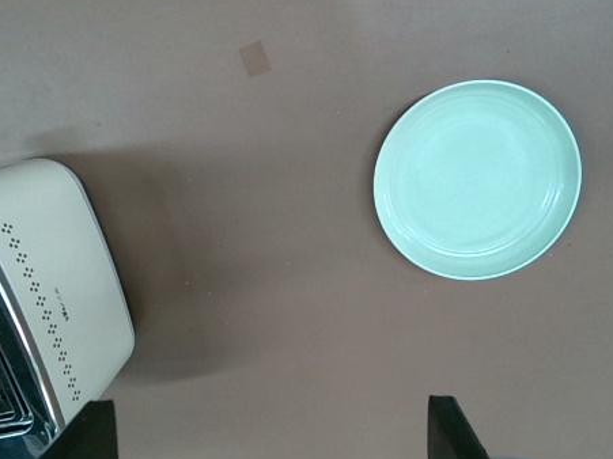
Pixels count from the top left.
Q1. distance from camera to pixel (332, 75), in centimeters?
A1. Close to 51.1cm.

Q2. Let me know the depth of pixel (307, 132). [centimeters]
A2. About 52.9cm.

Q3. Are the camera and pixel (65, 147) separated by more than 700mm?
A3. No

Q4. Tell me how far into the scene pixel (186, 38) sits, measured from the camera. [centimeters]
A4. Its depth is about 50.9cm.

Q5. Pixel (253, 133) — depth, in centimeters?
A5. 53.3cm or so.

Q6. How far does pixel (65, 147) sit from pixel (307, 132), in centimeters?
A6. My estimate is 25.6cm.

